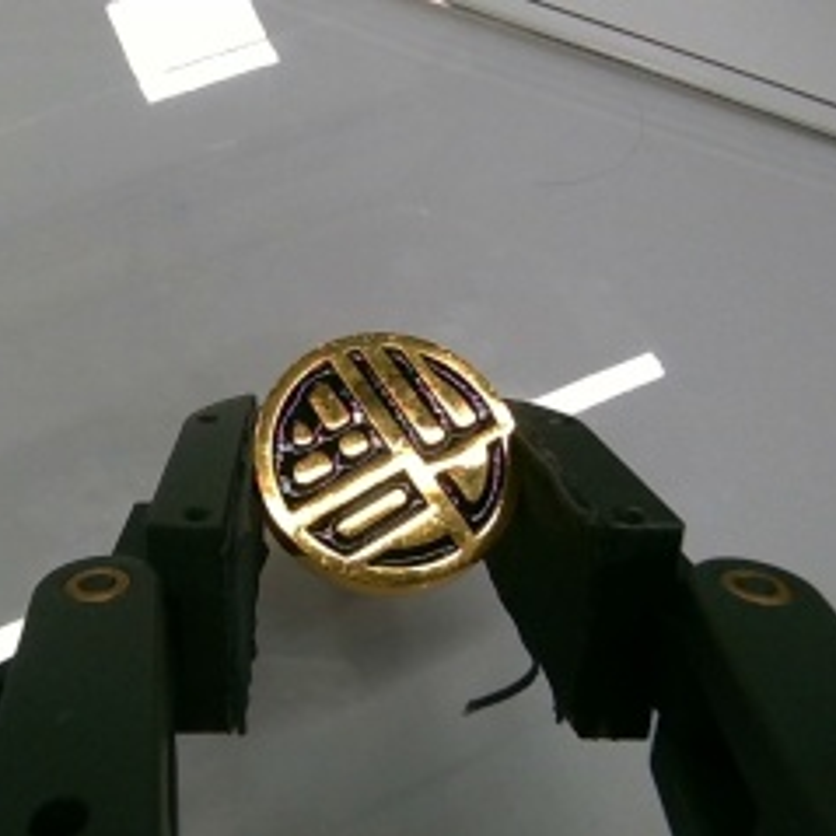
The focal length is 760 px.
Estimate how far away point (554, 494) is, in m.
0.079
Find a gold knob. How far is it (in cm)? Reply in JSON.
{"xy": [386, 463], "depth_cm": 8.8}
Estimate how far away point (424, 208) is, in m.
0.153
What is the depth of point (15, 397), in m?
0.132
